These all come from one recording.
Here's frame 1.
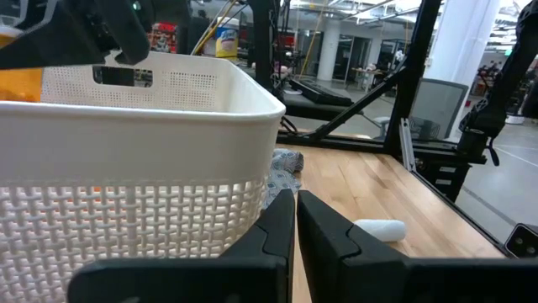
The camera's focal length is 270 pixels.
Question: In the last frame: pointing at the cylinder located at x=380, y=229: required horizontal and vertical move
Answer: For a straight-on approach to the cylinder located at x=380, y=229, shift the end effector 15.1cm right and 18.7cm down.

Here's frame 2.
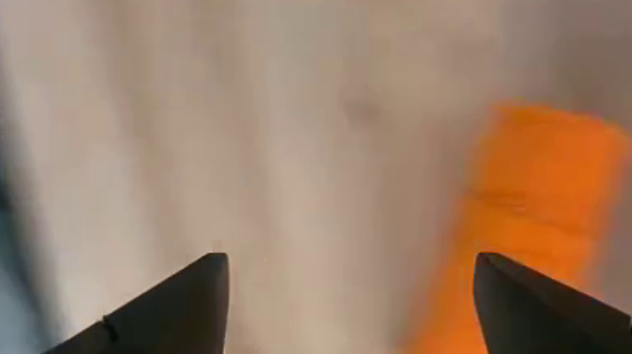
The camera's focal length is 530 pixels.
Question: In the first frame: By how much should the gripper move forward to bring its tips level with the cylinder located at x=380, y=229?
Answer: In the gripper's forward direction, the gap from the tips to the cylinder located at x=380, y=229 measures 24.4cm.

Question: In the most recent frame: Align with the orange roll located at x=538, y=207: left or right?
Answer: For alignment with the orange roll located at x=538, y=207, the direction of travel is right.

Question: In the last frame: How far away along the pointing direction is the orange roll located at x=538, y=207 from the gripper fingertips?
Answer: The fingertips would draw even with the orange roll located at x=538, y=207 after a forward move of 6.1cm.

